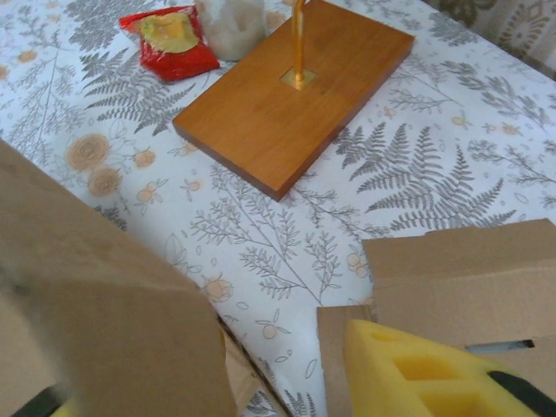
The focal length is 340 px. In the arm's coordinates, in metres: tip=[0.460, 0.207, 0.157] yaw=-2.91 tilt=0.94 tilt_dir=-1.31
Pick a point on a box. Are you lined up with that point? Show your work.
Box: pixel (466, 287)
Spot straight below the gripper: (293, 368)
Offset right in the image ≈ 0.111 m
Offset up in the image ≈ 0.042 m
Image right, in the arm's axes = (cos(yaw), sin(yaw)) = (cos(-2.91), sin(-2.91)) = (-0.973, -0.230)
Image up, in the arm's axes = (-sin(yaw), cos(yaw)) = (0.230, -0.973)
Move = offset right × image right + offset up × image up = 0.111 × (-0.973, -0.230) + 0.042 × (0.230, -0.973) = (-0.098, -0.066) m
Target = tip + move = (0.460, 0.207) + (-0.098, -0.066) = (0.362, 0.141) m
Length of the move = √((-0.098)² + (-0.066)²) = 0.118 m
Lined up (within 0.02 m)? 0.118 ≥ 0.02, so no
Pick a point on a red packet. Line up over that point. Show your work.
Red packet: pixel (170, 65)
Spot straight below the gripper: (293, 368)
Offset right in the image ≈ -0.108 m
Offset up in the image ≈ 0.265 m
Image right, in the arm's axes = (cos(yaw), sin(yaw)) = (cos(-2.91), sin(-2.91)) = (-0.973, -0.230)
Image up, in the arm's axes = (-sin(yaw), cos(yaw)) = (0.230, -0.973)
Move = offset right × image right + offset up × image up = -0.108 × (-0.973, -0.230) + 0.265 × (0.230, -0.973) = (0.166, -0.233) m
Target = tip + move = (0.460, 0.207) + (0.166, -0.233) = (0.626, -0.026) m
Length of the move = √(0.166² + (-0.233)²) = 0.286 m
Lined up before moving (within 0.02 m)? 0.286 ≥ 0.02, so no
